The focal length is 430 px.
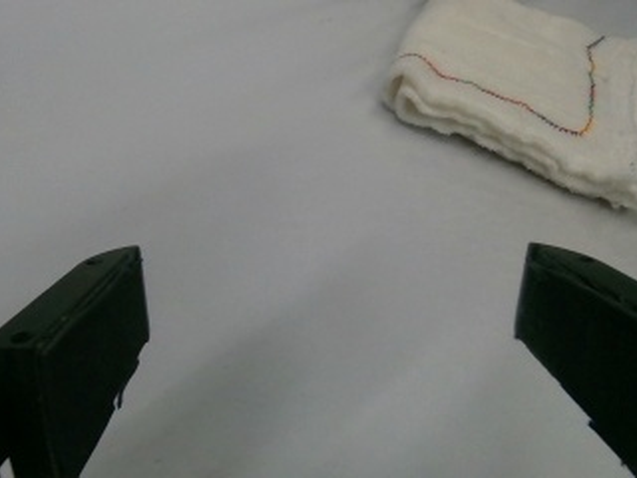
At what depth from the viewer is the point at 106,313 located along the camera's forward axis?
0.245 feet

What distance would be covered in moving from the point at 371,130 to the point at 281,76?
60mm

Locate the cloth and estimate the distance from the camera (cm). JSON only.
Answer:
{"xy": [530, 92], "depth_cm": 23.4}

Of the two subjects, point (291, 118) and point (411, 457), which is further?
point (291, 118)

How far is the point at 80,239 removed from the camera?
158mm

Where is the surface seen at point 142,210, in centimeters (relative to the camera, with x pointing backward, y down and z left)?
(-17.1, -1.2, 7.2)

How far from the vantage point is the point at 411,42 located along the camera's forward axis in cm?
24.5

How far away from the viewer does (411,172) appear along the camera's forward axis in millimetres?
209

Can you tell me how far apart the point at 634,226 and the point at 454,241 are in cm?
9.3

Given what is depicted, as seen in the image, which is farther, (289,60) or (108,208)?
(289,60)

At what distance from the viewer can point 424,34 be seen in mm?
250

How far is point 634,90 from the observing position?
0.254m

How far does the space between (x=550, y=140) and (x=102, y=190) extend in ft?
0.671

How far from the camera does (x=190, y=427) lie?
0.421 feet

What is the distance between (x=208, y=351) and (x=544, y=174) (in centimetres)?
17.5

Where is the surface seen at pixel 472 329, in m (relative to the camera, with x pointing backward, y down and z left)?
(-0.165, 0.034, -0.057)

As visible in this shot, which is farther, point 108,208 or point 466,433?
point 108,208

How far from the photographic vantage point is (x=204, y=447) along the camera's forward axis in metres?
0.126
